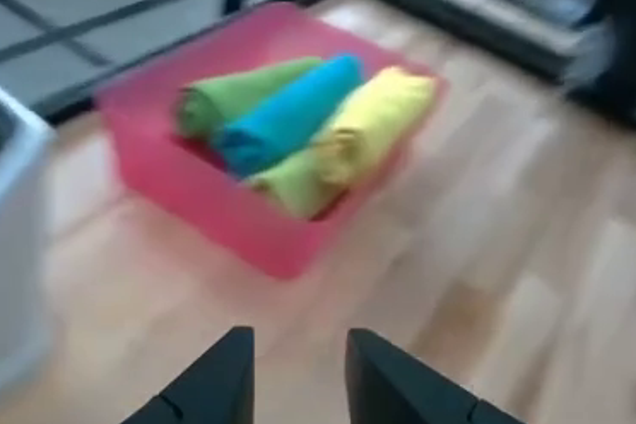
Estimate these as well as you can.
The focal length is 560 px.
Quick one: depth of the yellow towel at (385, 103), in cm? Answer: Its depth is about 40.1 centimetres.
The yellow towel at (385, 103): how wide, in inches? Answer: Something like 1.9 inches.
